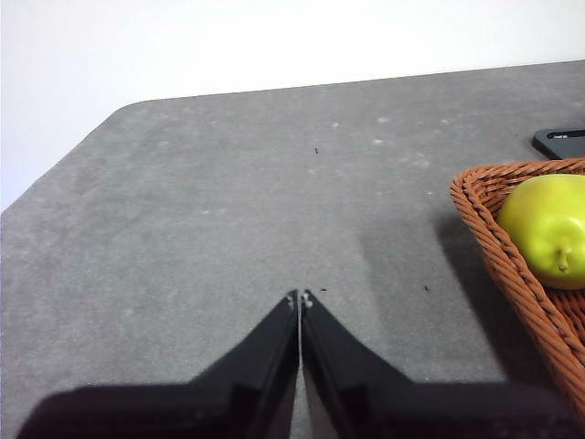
The spot at [182, 150] vs the spot at [167, 208], which is nearer the lens? Format: JSON
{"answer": "spot at [167, 208]"}

which one closer to camera, the spot at [78, 129] or the spot at [552, 229]? Format: JSON
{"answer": "spot at [552, 229]"}

Estimate how far from the lens the spot at [70, 22] is. I need it in cm. Format: JSON
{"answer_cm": 67.0}

What's the distance to the spot at [10, 77] from the camera position? I need it in cm. Format: JSON
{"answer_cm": 71.0}

I want to know how far the spot at [346, 69] is from the camera. I need it in cm. Format: JSON
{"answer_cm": 73.1}

